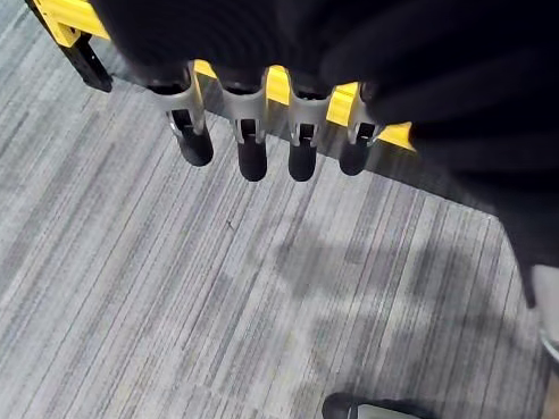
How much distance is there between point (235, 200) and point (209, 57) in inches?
23.26

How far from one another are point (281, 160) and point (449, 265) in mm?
355

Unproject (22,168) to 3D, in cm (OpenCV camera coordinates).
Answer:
(-48.9, -7.5, 70.4)

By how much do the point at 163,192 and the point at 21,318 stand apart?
324mm

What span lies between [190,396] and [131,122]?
52.2 cm

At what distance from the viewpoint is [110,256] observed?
2.065 ft

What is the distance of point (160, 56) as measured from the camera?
0.240ft

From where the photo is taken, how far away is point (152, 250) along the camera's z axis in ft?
2.062

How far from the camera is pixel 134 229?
0.644m

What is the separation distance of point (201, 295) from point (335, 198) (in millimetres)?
295

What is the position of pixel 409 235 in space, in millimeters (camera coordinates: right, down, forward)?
(230, 47, 623)

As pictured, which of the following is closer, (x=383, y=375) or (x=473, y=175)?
(x=473, y=175)

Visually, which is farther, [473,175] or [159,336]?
[159,336]

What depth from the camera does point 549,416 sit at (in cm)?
50.7

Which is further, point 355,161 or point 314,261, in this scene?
point 314,261

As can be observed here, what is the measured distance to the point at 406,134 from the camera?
49.0cm

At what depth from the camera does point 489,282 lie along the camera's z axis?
587 mm

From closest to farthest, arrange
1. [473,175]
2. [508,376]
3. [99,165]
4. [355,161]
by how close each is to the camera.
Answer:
[473,175] < [355,161] < [508,376] < [99,165]

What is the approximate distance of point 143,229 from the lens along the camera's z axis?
643mm

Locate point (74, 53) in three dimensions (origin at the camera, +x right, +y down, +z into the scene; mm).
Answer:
(-366, -275, 683)

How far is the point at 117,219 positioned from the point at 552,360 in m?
0.672

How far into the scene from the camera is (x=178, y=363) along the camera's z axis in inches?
22.67

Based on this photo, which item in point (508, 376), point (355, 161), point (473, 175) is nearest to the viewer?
point (473, 175)
